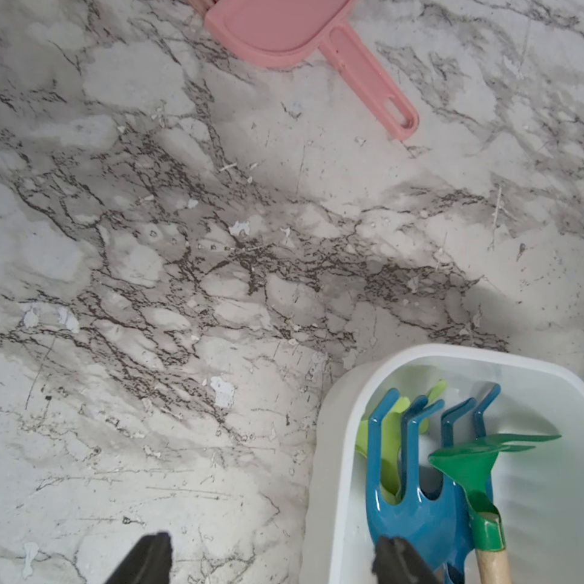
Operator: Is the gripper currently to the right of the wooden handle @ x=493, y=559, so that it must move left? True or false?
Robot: false
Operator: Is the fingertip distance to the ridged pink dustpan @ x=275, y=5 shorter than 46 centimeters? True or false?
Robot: true
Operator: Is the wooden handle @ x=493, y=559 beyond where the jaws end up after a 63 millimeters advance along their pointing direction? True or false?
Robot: true
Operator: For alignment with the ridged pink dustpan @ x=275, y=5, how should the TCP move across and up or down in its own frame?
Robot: right: 0.3 centimeters and up: 13.8 centimeters
